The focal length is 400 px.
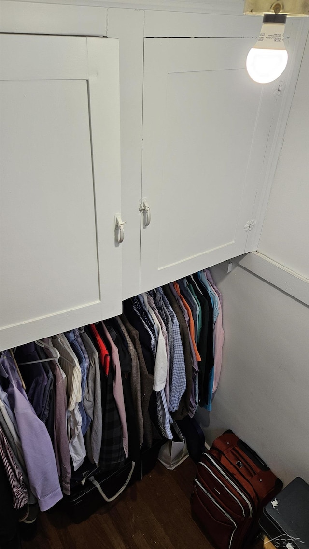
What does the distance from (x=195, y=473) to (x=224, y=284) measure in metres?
1.10

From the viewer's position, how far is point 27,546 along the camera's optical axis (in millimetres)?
1803

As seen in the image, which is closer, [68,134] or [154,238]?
[68,134]

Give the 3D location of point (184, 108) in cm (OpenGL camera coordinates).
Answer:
(8, 45, -108)

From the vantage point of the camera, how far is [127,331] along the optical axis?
1.49 m

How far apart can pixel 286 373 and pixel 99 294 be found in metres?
0.91

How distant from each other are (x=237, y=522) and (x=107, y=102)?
5.62 ft

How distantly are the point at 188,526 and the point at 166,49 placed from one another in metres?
2.02

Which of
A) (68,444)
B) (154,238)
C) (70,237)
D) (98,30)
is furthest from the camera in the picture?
(68,444)

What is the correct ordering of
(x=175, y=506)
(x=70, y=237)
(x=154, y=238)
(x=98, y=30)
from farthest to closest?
1. (x=175, y=506)
2. (x=154, y=238)
3. (x=70, y=237)
4. (x=98, y=30)

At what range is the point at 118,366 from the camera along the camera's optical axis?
141 cm

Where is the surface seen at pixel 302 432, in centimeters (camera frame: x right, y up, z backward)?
(60, -64, -162)

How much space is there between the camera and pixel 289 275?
4.82ft

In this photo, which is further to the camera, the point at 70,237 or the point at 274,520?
the point at 274,520

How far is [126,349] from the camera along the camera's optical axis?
1.46 m

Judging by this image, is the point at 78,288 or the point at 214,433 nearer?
the point at 78,288

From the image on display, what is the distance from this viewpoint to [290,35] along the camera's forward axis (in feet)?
3.85

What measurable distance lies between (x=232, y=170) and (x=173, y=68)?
1.35 ft

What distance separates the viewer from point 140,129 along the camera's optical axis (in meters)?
1.02

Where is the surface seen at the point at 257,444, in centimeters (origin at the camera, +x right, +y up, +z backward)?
(49, -81, -189)

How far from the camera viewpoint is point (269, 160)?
4.57 ft

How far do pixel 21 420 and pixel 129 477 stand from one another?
924 mm

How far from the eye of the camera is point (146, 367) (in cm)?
152
